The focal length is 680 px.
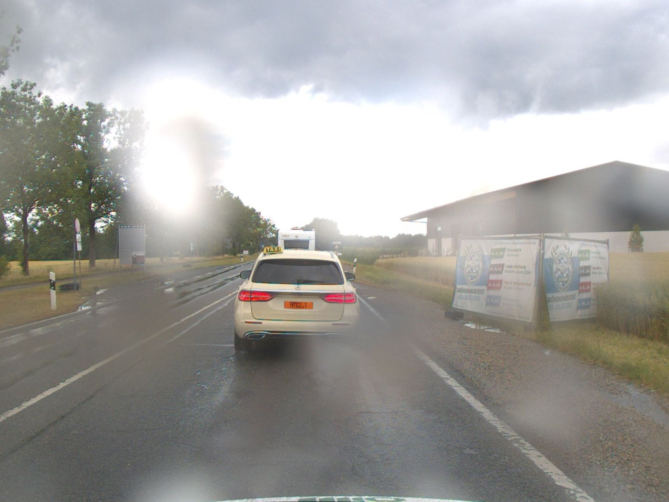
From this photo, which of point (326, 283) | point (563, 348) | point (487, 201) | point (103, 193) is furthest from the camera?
point (487, 201)

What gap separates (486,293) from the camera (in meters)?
15.9

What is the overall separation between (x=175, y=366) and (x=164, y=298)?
13375mm

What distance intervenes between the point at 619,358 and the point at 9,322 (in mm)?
12826

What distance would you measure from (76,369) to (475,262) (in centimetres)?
1044

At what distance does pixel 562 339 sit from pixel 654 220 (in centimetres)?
7372

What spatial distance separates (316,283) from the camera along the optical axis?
8.98m

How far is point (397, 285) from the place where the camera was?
2794 cm

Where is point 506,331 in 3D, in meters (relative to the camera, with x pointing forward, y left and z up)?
(15.41, -3.88, -1.74)

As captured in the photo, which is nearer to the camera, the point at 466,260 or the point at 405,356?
the point at 405,356

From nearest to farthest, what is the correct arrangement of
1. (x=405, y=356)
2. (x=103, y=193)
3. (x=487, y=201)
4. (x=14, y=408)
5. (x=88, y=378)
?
(x=14, y=408) → (x=88, y=378) → (x=405, y=356) → (x=103, y=193) → (x=487, y=201)

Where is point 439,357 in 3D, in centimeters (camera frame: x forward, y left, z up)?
(978, -151, -146)

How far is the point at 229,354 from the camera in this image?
28.9 ft

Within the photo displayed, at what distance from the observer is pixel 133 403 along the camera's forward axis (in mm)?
6706

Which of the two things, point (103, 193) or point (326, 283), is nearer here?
point (326, 283)

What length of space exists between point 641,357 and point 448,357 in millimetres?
2947

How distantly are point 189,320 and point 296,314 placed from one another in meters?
6.09

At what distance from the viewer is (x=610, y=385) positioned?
8450 millimetres

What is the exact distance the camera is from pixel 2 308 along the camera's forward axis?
2077 cm

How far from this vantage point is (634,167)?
254 feet

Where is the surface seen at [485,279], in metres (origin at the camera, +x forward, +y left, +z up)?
(16.01, -3.55, -0.63)

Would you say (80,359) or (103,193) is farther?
(103,193)

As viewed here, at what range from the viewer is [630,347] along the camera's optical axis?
11.3 m
